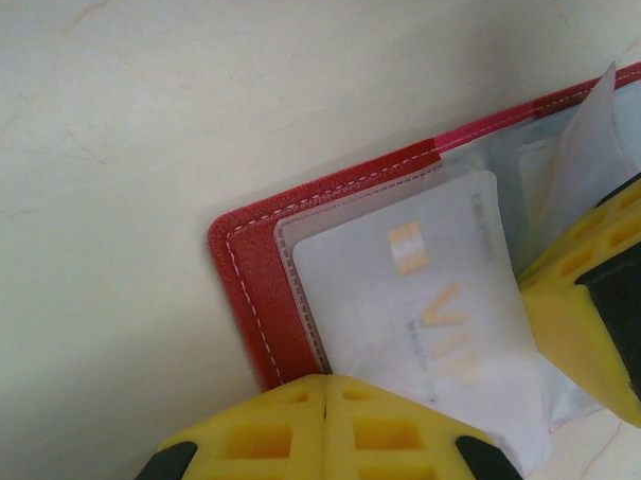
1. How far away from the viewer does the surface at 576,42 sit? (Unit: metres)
0.13 metres
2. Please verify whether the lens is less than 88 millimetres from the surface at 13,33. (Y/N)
Y
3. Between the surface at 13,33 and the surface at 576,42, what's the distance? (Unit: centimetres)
15 centimetres
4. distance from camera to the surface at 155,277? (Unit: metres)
0.08 metres
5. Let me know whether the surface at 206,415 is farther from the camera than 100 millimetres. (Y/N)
N
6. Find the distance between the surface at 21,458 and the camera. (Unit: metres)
0.07 metres
